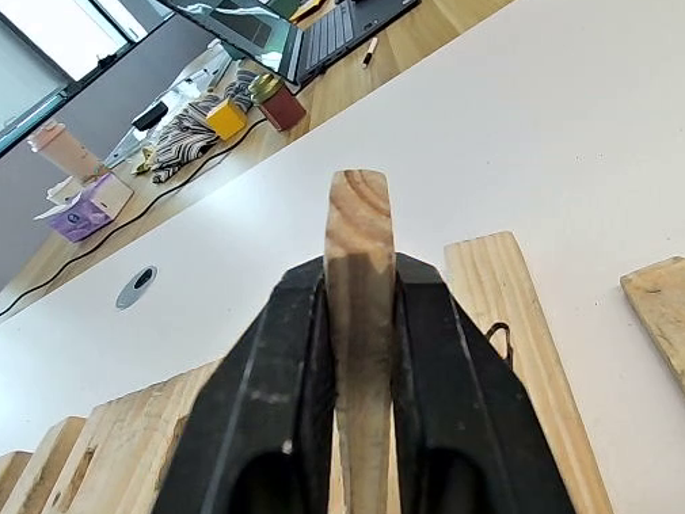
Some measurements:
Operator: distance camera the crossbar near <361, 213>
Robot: approximately 8.1 cm
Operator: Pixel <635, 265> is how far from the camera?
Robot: approximately 17.0 cm
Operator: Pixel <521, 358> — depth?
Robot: approximately 15.1 cm
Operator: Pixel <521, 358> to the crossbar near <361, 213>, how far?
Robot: approximately 10.5 cm
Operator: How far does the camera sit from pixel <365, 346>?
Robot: approximately 7.9 cm
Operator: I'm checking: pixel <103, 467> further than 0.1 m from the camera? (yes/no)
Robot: yes
